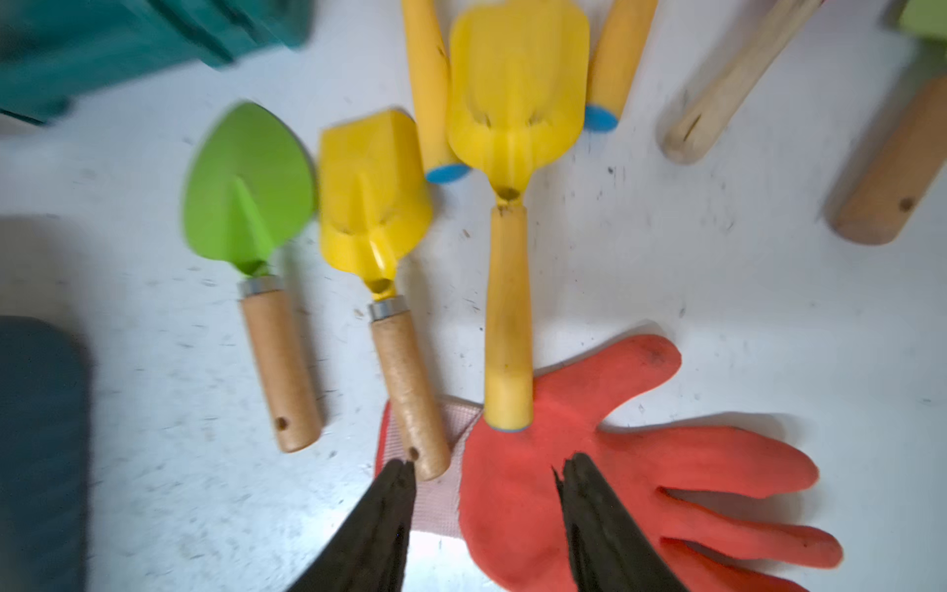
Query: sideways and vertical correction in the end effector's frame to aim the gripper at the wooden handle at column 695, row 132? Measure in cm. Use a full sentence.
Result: The in-plane displacement from the gripper axis to the wooden handle at column 695, row 132 amounts to 10.8cm to the right and 7.9cm up.
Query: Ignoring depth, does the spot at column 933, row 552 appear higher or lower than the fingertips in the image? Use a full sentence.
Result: The spot at column 933, row 552 is lower in the image.
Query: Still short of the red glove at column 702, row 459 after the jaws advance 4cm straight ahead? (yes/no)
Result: yes
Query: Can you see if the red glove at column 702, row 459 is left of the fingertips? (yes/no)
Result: no
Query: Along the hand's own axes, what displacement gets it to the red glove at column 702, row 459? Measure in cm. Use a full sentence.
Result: The fingertips will meet the red glove at column 702, row 459 after a gripper-frame move of 11.1cm to the right, 6.0cm down and 5.3cm forward.
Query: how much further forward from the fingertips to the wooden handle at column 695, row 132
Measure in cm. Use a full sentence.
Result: Measured along the approach axis, the fingertips are short of the wooden handle at column 695, row 132 by 12.4cm.
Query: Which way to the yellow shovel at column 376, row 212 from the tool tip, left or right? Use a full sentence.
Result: To reach the yellow shovel at column 376, row 212, the hand has to go left.
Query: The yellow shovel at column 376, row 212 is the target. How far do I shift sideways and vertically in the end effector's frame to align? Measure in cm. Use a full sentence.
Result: The sideways and vertical offset from the gripper's axis to the yellow shovel at column 376, row 212 is 5.7cm to the left and 4.3cm up.
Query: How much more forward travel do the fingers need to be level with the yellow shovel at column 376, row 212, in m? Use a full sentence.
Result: The yellow shovel at column 376, row 212 lies ahead of the gripper tips, along the gripper axis, by 0.110m.
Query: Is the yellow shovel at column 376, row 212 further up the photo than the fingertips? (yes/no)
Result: Yes.
